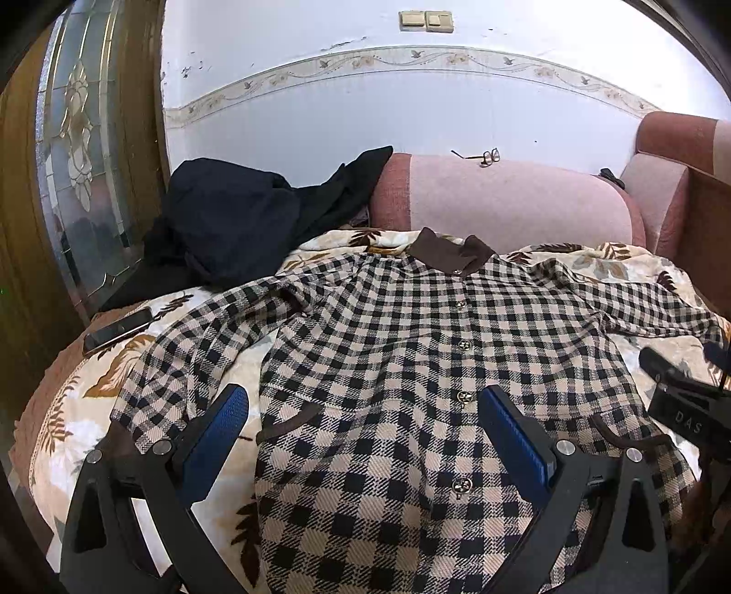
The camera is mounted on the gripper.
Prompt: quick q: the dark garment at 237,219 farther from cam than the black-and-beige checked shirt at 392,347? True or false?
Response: True.

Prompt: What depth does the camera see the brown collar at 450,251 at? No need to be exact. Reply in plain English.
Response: That's 52 centimetres.

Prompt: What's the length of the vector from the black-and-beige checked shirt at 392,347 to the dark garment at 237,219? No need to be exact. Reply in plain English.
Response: That's roughly 36 centimetres.

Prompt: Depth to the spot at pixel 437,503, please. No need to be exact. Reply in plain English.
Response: I'd estimate 16 centimetres.

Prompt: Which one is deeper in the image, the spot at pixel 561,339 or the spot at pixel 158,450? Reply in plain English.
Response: The spot at pixel 561,339 is the more distant one.

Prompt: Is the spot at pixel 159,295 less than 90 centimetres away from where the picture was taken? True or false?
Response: True.

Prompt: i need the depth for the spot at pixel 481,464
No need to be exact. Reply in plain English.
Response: Roughly 18 centimetres.

